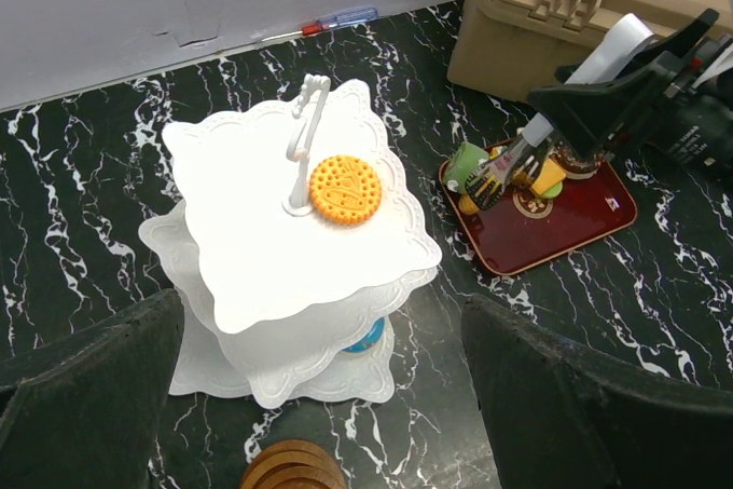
Prompt: Gripper needs to line up with the white stand @ (290,281). Right or left?
Response: Left.

Prompt: Along the camera's axes, how far is it from the orange biscuit @ (344,188) to the white stand @ (290,281) in each of left/right, up/down and forward/back?
Response: Left 1.3 inches, then down 2.3 inches, then back 0.8 inches.

